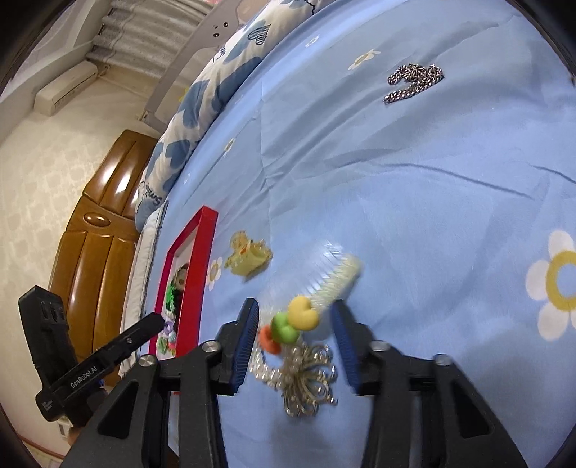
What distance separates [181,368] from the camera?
67 mm

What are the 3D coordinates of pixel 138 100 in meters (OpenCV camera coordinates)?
(-1.553, -1.478, 1.451)

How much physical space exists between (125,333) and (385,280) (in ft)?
0.633

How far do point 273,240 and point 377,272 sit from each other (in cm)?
10.9

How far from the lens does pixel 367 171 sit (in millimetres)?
145

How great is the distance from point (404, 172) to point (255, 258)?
13.3cm

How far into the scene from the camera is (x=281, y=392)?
12.7 cm

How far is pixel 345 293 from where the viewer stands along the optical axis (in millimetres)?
124

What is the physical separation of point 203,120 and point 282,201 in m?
0.787

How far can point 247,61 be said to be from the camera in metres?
0.562

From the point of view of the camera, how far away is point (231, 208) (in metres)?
0.305

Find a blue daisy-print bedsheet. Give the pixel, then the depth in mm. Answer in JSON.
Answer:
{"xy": [413, 201], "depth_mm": 111}

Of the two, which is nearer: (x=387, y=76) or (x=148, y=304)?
(x=387, y=76)

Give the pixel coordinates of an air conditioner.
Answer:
[64,88]

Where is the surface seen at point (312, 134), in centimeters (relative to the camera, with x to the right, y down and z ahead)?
(2.1, -12.1, 21.5)

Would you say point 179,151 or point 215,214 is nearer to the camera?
point 215,214

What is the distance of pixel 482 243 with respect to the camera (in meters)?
0.074

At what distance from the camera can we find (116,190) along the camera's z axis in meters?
1.076

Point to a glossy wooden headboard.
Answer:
[97,252]
